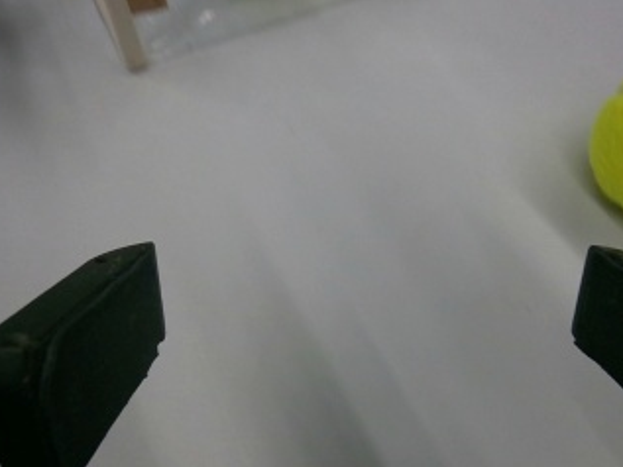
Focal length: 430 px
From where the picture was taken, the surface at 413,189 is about 19 cm away.
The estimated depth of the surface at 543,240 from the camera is 17 cm.
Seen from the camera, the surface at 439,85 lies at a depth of 22 cm.
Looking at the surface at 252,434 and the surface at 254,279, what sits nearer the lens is the surface at 252,434.
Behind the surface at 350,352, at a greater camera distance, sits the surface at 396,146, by 4 cm.
